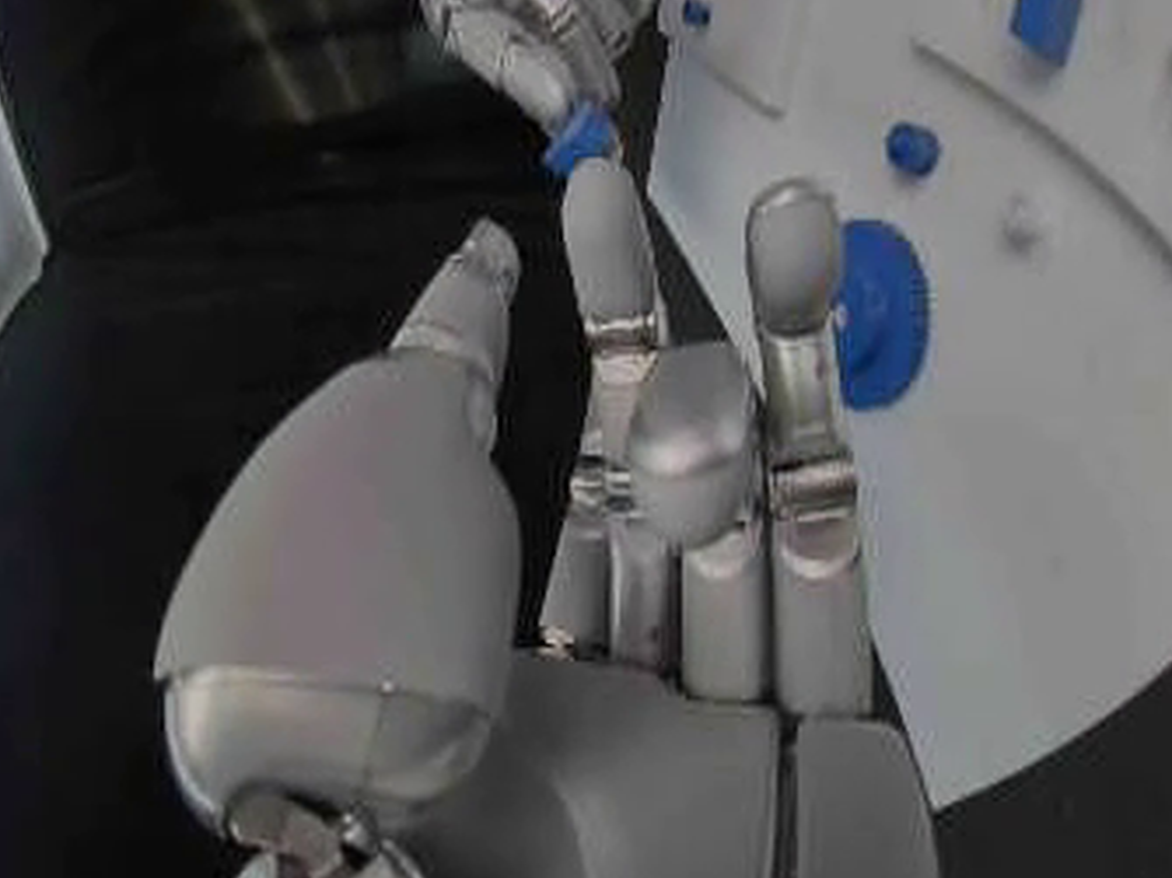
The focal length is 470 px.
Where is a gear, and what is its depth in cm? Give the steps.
Position in the image: (883, 316)
Edge pixels: (885, 222), (885, 407)
Size in pixels = 407 − 222 = 185 px
Actual size ≈ 5.5 cm
Depth = focal length × actual size ÷ size in pixels = 470 × 5.5 ÷ 185 = 14.0 cm
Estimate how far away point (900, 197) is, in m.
0.137
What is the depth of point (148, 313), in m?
0.974
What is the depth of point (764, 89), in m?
0.197
